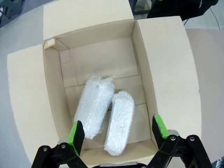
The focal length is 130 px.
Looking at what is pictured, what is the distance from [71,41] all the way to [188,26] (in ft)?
4.601

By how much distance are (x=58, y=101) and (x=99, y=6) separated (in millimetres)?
279

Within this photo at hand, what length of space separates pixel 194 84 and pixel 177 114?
86 mm

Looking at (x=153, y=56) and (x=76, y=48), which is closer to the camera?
(x=153, y=56)

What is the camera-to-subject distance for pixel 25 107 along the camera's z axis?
27.6cm

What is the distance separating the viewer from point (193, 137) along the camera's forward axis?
85 mm

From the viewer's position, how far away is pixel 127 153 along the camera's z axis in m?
0.326

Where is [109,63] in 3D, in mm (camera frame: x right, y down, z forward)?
(-8, -68, 382)

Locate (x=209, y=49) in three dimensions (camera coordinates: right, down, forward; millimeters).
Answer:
(376, -137, 366)

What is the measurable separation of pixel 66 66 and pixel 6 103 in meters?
0.746

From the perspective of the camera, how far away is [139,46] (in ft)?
1.037

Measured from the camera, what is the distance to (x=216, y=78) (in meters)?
0.366

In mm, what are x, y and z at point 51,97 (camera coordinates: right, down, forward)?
(-155, 31, 297)

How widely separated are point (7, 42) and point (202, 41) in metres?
2.218

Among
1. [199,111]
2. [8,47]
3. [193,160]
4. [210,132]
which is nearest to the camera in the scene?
[193,160]

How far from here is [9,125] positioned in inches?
21.81

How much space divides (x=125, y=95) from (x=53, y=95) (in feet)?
0.620

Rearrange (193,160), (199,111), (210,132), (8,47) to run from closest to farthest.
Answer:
1. (193,160)
2. (199,111)
3. (210,132)
4. (8,47)

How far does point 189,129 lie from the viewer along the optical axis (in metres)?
0.266

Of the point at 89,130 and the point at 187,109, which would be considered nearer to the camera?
the point at 187,109

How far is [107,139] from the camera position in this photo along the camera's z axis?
0.307m

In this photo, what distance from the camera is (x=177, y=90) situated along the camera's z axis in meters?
0.268

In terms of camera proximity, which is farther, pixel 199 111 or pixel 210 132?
pixel 210 132
